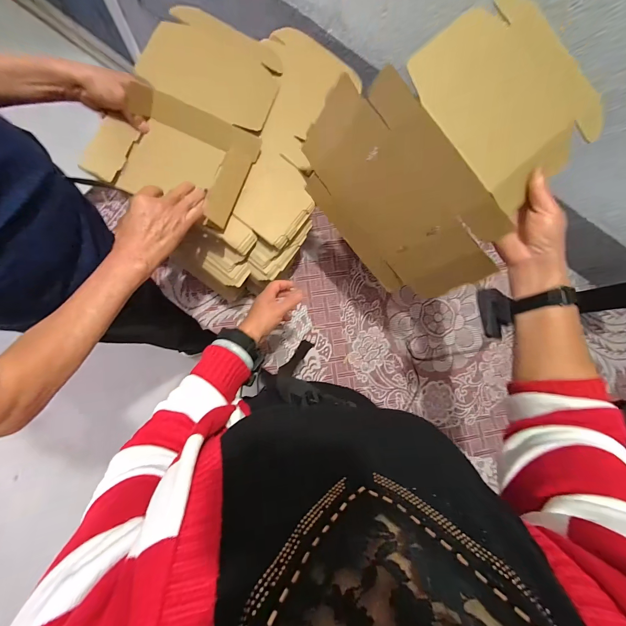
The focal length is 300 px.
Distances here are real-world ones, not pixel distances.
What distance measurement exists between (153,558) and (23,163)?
1.512ft

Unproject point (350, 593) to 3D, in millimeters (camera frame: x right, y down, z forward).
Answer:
(20, 151, 164)

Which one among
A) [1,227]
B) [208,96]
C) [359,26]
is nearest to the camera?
[1,227]

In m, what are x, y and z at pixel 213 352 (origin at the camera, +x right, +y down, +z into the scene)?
(-0.146, 0.058, 0.436)

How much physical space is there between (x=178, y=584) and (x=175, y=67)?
70.8cm

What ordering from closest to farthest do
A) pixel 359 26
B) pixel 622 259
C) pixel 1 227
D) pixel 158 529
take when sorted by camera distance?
1. pixel 158 529
2. pixel 1 227
3. pixel 359 26
4. pixel 622 259

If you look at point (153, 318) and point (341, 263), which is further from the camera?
point (153, 318)

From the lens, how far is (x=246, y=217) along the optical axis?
545 millimetres

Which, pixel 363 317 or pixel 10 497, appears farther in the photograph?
pixel 10 497

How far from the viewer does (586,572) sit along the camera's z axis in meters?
0.196

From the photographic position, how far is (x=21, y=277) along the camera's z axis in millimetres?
376

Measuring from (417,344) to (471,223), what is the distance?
1.300 ft

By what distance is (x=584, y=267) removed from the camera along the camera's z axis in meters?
0.753

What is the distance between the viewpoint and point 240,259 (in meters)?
0.571

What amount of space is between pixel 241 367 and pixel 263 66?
575mm

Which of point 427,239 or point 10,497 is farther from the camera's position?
point 10,497

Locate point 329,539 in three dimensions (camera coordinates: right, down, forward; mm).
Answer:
(10, 140, 188)

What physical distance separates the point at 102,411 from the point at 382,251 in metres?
1.502

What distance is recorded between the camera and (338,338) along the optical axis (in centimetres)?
73.1

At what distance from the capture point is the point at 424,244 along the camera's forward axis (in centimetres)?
47.2

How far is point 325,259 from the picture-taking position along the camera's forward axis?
74.6cm

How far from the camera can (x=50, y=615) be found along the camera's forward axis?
0.153 meters

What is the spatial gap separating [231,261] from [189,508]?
43.9cm
